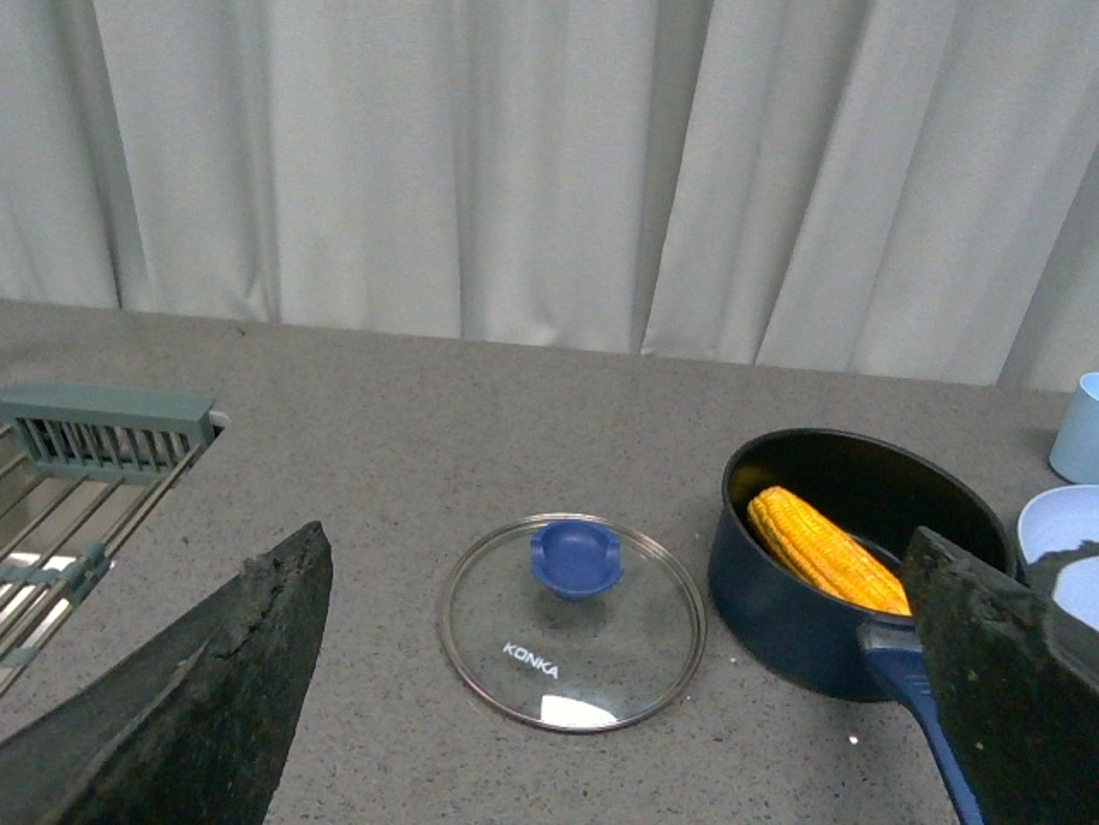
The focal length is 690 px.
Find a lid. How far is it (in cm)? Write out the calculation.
Location: (574, 619)
Edges: (440, 623), (704, 623)
Size in pixels = 704 - 440 = 264 px
True size ≈ 16.9 cm
Depth = focal length * true size / size in pixels = 690 * 16.9 / 264 = 44.2 cm
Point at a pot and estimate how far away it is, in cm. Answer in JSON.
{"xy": [837, 648], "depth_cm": 37.5}
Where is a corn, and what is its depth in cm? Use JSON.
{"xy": [799, 537], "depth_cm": 43.0}
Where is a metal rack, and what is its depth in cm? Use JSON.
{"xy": [90, 454], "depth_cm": 64.4}
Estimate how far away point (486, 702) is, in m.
0.385
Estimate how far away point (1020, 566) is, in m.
0.486
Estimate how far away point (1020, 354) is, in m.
0.736
